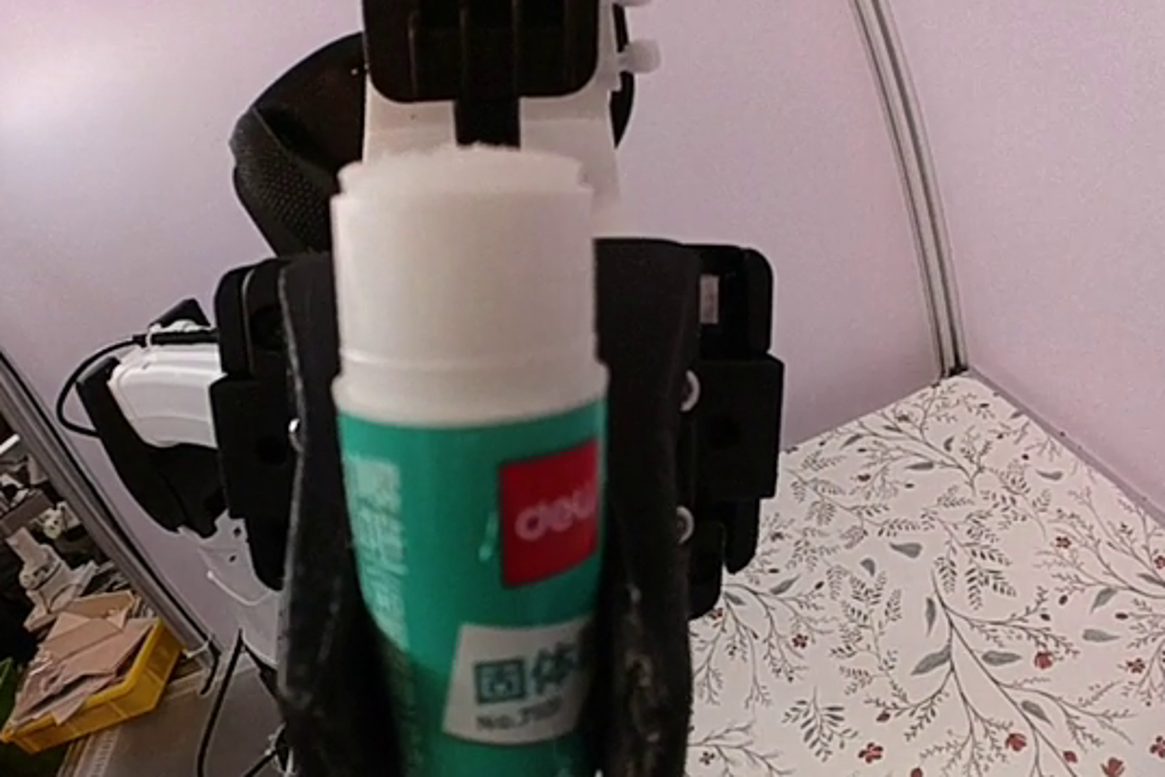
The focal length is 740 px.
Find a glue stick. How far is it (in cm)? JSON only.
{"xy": [474, 376], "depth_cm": 4.4}
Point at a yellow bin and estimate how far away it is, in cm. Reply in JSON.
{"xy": [135, 693], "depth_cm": 85.1}
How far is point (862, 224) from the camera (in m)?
0.73
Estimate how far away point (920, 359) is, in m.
0.81
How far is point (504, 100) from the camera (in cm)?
10.3
